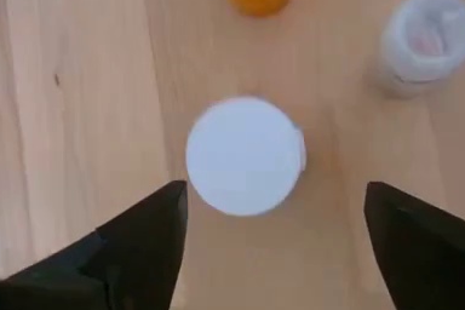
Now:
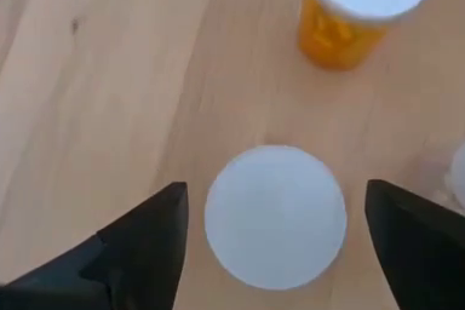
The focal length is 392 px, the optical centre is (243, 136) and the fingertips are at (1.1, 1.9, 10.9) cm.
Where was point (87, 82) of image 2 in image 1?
[86, 118]
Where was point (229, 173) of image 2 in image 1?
[197, 138]
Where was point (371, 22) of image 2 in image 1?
out of view
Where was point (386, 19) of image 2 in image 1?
out of view
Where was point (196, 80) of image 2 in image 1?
[167, 73]
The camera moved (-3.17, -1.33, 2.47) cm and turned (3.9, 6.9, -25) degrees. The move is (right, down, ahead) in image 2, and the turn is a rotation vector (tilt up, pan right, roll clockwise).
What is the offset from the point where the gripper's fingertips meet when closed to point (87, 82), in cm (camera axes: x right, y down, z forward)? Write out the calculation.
Match in image 1: (86, 118)
Lens distortion: small
With the camera's turn undone = (86, 118) rotated by (-3.9, -6.9, 25) degrees = (49, 65)
Parallax in x = 49 - 87 = -38 px
Pixels from centre = 49 - 243 = -194 px
Depth = (focal length * move right - pixels from centre * move ahead) / parallax = (392 * (-3.17) - (-194) * 2.47) / (-38) = (-1242.64 - (-479.18)) / (-38) = -763.46 / (-38) = 20.1 cm
Right of the camera = (x - centre x) * depth / focal length = (87 - 243) * 20.1 / 392 = -8.0 cm
Down from the camera = (y - centre y) * depth / focal length = (82 - 136) * 20.1 / 392 = -2.8 cm
From the fingertips = (right, down, depth) - fingertips = (-8.0, -2.8, 20.1) - (1.1, 1.9, 10.9) = (-9.1, -4.7, 9.2) cm
Between the fingers? no
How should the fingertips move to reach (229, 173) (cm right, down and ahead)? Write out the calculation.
Match in image 1: (197, 138)
Lens distortion: small
With the camera's turn undone = (197, 138) rotated by (-3.9, -6.9, 25) degrees = (147, 134)
Parallax in x = 147 - 229 = -82 px
Pixels from centre = 147 - 243 = -96 px
Depth = (focal length * move right - pixels from centre * move ahead) / parallax = (392 * (-3.17) - (-96) * 2.47) / (-82) = (-1242.64 - (-237.12)) / (-82) = -1005.52 / (-82) = 12.3 cm
Right of the camera = (x - centre x) * depth / focal length = (229 - 243) * 12.3 / 392 = -0.4 cm
Down from the camera = (y - centre y) * depth / focal length = (173 - 136) * 12.3 / 392 = 1.2 cm
From the fingertips = (right, down, depth) - fingertips = (-0.4, 1.2, 12.3) - (1.1, 1.9, 10.9) = (-1.5, -0.7, 1.4) cm
Between the fingers? maybe
